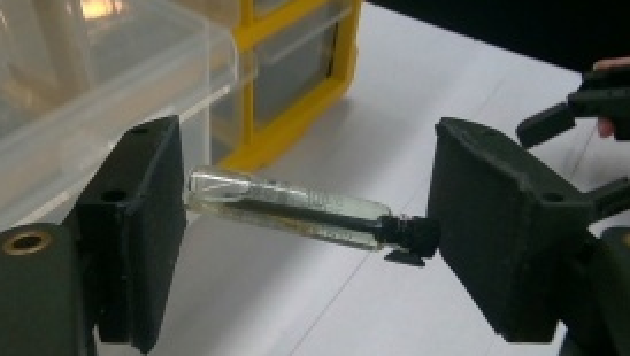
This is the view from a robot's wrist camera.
Is the surface at (54, 302) more remote from the camera than the surface at (369, 240)?
[A] No [B] Yes
Answer:
A
Please report the distance between the lens and the surface at (249, 350).
[A] 52.2 cm [B] 15.3 cm [C] 28.2 cm
Answer:
C
How far is the surface at (242, 288) from where the picture was taken?
[A] 58.6 cm [B] 8.8 cm [C] 16.6 cm [D] 31.2 cm
Answer:
D
I'm wondering how far the surface at (249, 350) is from the surface at (242, 288).
[A] 4.3 cm [B] 8.1 cm [C] 15.4 cm
Answer:
A
The surface at (624, 159) or the surface at (210, 1): which one is nearer the camera?
[A] the surface at (624, 159) [B] the surface at (210, 1)
Answer:
B
